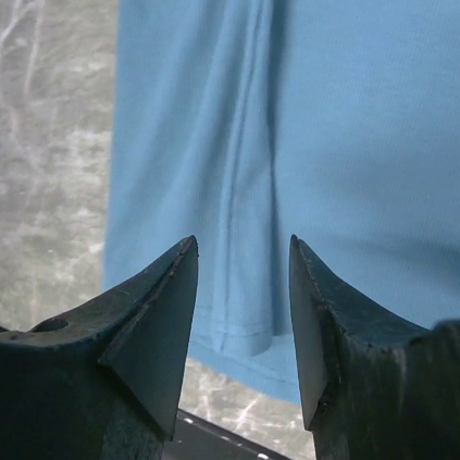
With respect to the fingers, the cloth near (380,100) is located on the right.
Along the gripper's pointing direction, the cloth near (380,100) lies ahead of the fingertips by seven centimetres.
